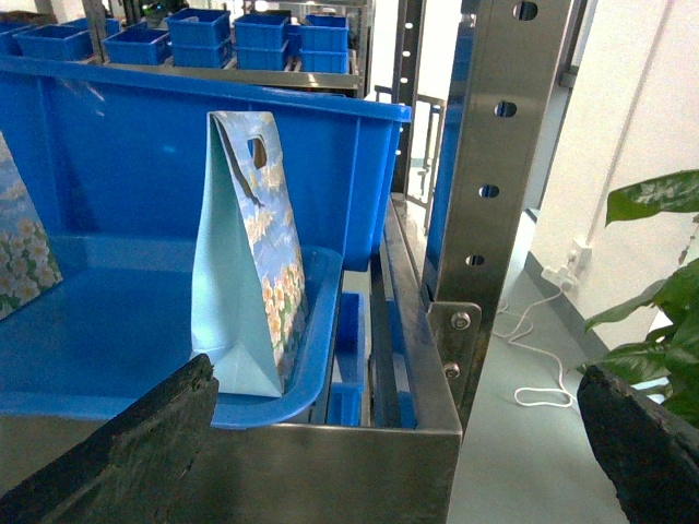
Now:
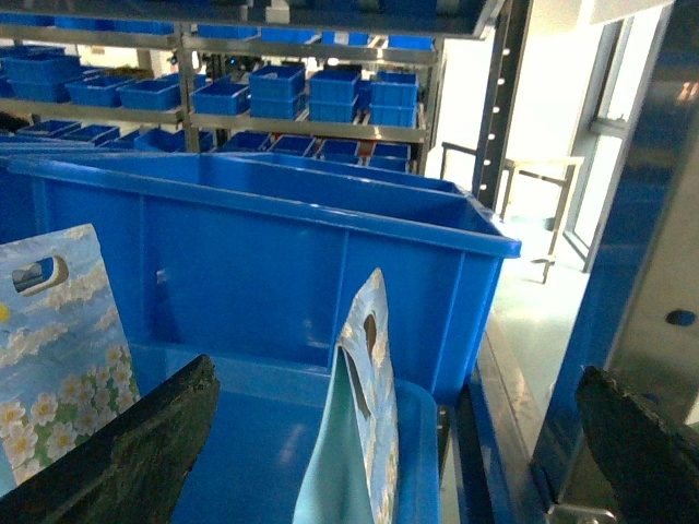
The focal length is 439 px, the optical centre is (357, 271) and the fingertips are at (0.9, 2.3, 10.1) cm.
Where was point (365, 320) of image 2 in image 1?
[251, 138]
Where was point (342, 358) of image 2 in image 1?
[215, 129]
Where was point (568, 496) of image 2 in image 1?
[441, 293]
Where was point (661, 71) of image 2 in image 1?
out of view
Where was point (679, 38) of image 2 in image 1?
out of view
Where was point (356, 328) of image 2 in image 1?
[233, 120]
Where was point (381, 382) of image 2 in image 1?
[275, 203]
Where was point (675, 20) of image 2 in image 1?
out of view
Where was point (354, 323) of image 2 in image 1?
[232, 118]
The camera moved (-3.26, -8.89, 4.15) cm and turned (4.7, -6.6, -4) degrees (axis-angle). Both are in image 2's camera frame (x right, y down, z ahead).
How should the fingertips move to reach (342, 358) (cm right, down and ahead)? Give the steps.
Match in image 1: (215, 129)
Lens distortion: small
Without the rotation = (215, 129) rotated by (-4.7, 6.6, 4) degrees = (280, 164)
Parallax in y = 164 - 358 = -194 px
Pixels from centre = 164 - 271 = -107 px
Depth = (focal length * move down - pixels from centre * move ahead) / parallax = (439 * (-8.89) - (-107) * 4.15) / (-194) = (-3902.71 - (-444.05)) / (-194) = -3458.66 / (-194) = 17.8 cm
Right of the camera = (x - centre x) * depth / focal length = (342 - 357) * 17.8 / 439 = -0.6 cm
Down from the camera = (y - centre y) * depth / focal length = (358 - 271) * 17.8 / 439 = 3.5 cm
From the fingertips = (right, down, depth) - fingertips = (-0.6, 3.5, 17.8) - (0.9, 2.3, 10.1) = (-1.5, 1.2, 7.7) cm
Is that point where the fingertips would close? no
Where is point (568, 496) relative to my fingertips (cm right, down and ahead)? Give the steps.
Match in image 1: (441, 293)
Lens distortion: small
Without the rotation = (441, 293) rotated by (-4.7, 6.6, 4) degrees = (493, 338)
Parallax in y = 338 - 496 = -158 px
Pixels from centre = 338 - 271 = 67 px
Depth = (focal length * move down - pixels from centre * move ahead) / parallax = (439 * (-8.89) - 67 * 4.15) / (-158) = (-3902.71 - 278.05) / (-158) = -4180.76 / (-158) = 26.5 cm
Right of the camera = (x - centre x) * depth / focal length = (568 - 357) * 26.5 / 439 = 12.7 cm
Down from the camera = (y - centre y) * depth / focal length = (496 - 271) * 26.5 / 439 = 13.6 cm
From the fingertips = (right, down, depth) - fingertips = (12.7, 13.6, 26.5) - (0.9, 2.3, 10.1) = (11.8, 11.3, 16.4) cm
Is that point where the fingertips would close? no
